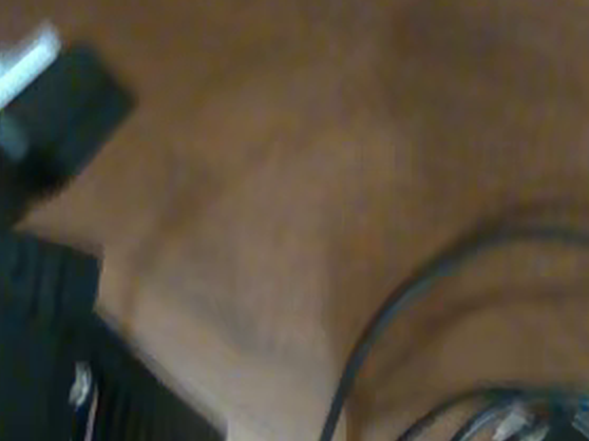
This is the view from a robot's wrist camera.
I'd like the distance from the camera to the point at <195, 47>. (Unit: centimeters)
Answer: approximately 30.0 cm
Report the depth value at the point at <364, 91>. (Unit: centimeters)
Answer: approximately 25.6 cm
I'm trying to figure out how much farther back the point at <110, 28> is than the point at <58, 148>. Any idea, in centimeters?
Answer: approximately 15.3 cm
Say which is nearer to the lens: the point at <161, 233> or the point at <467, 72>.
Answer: the point at <467, 72>
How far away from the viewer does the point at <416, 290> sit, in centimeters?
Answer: approximately 23.1 cm
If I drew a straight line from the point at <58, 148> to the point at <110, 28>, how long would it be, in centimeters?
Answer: approximately 17.1 cm
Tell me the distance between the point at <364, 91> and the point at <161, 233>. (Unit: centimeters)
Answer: approximately 10.2 cm
